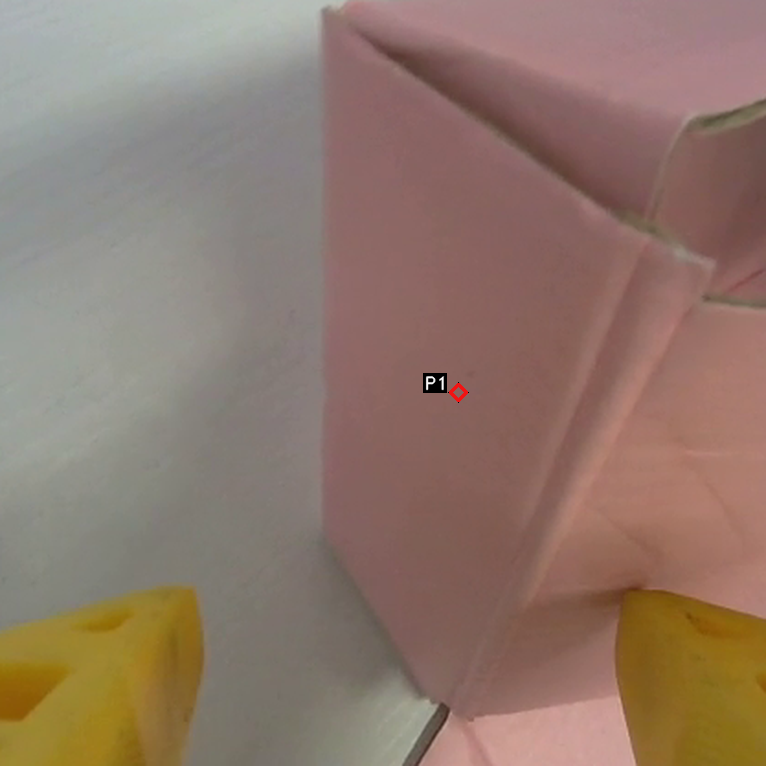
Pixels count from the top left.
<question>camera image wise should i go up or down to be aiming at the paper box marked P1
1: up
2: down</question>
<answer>1</answer>
